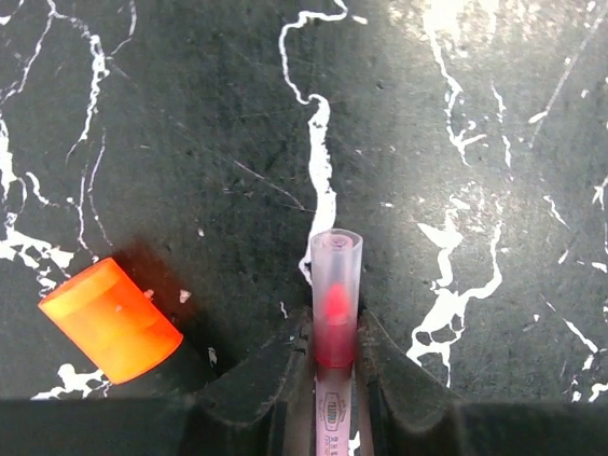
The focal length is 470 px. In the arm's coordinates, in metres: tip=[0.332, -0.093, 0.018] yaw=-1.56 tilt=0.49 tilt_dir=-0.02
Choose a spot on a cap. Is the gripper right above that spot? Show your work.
Cap: at (99, 309)
Where the gripper would land: (333, 318)
Offset right in the picture ≈ -0.066 m
Offset up in the picture ≈ 0.012 m
Picture right, in the arm's axes = (cos(yaw), sin(yaw)) = (cos(-1.56), sin(-1.56)) = (0.011, -1.000)
Picture up, in the arm's axes = (-sin(yaw), cos(yaw)) = (1.000, 0.011)
Move = offset right × picture right + offset up × picture up = -0.066 × (0.011, -1.000) + 0.012 × (1.000, 0.011) = (0.011, 0.066) m
Target = tip + move = (0.332, -0.093) + (0.011, 0.066) = (0.343, -0.027) m
Length of the move = √(0.011² + 0.066²) = 0.067 m
Lined up (within 0.02 m)? 0.067 ≥ 0.02, so no
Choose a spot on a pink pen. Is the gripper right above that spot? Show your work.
Pink pen: at (334, 243)
Where the gripper would land: (333, 318)
Offset right in the picture ≈ 0.000 m
Offset up in the picture ≈ 0.029 m
Picture right, in the arm's axes = (cos(yaw), sin(yaw)) = (cos(-1.56), sin(-1.56)) = (0.011, -1.000)
Picture up, in the arm's axes = (-sin(yaw), cos(yaw)) = (1.000, 0.011)
Move = offset right × picture right + offset up × picture up = 0.000 × (0.011, -1.000) + 0.029 × (1.000, 0.011) = (0.029, 0.000) m
Target = tip + move = (0.332, -0.093) + (0.029, 0.000) = (0.361, -0.093) m
Length of the move = √(0.029² + 0.000²) = 0.029 m
Lined up (within 0.02 m)? 0.029 ≥ 0.02, so no
